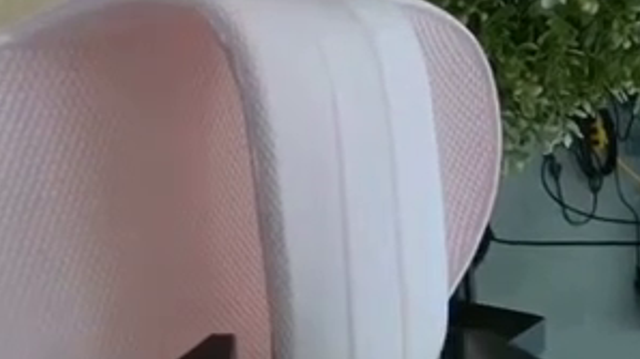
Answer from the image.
**Not the pixel distance, the real one: how far is the spot at pixel (514, 295) from the spot at pixel (572, 160) (meters)? Number only.**
0.53

**Depth-wise, which is further back, the spot at pixel (531, 231) or the spot at pixel (606, 121)?**
spot at pixel (606, 121)

**depth of the spot at pixel (252, 334)
Give it in meters. Number only.**
0.13

**Please give distance of the spot at pixel (480, 5) from the spot at pixel (606, 121). Give it in meters. Number only.**
2.37

**Work out how far the spot at pixel (531, 231) is from the spot at pixel (252, 334). Give it in meters. Number only.**
2.10

**How far from the camera would you say the spot at pixel (572, 160) is (meters)? Number only.**
2.31

**What's the distance from my viewpoint to the spot at pixel (544, 261) (meters)? Number only.**
2.18

